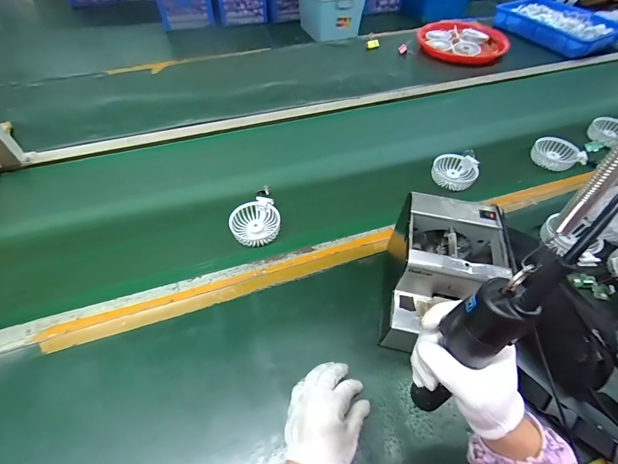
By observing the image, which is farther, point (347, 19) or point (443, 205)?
point (347, 19)

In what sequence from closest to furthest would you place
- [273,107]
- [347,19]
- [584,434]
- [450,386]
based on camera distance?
[450,386] → [584,434] → [273,107] → [347,19]

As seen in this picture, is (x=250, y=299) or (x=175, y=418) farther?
(x=250, y=299)

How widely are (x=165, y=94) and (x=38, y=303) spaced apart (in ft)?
2.030

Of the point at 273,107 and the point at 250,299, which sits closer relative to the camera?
the point at 250,299

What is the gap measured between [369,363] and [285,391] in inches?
4.82

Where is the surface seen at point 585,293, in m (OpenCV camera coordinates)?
(0.444, 0.100, 0.509)

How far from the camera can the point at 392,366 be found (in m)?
0.440

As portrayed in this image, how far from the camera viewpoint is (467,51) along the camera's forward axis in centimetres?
93.4

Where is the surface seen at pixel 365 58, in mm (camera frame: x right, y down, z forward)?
(182, -558, 1040)

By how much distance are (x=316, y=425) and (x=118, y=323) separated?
33.1 cm

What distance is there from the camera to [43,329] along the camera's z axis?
47.0 centimetres

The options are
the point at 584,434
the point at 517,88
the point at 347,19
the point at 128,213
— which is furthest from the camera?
the point at 347,19

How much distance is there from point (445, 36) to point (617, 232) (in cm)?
78.2

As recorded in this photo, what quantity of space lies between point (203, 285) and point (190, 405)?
177 mm

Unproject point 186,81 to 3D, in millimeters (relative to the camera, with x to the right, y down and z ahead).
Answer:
(-360, -439, 938)

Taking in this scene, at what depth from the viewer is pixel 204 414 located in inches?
16.09

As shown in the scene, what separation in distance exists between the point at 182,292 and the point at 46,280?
32.9 centimetres

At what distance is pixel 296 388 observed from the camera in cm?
40.0

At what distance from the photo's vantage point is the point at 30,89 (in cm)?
85.5

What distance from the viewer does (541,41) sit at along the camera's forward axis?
0.936m

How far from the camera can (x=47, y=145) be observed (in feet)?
2.487

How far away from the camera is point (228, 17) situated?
2.407m
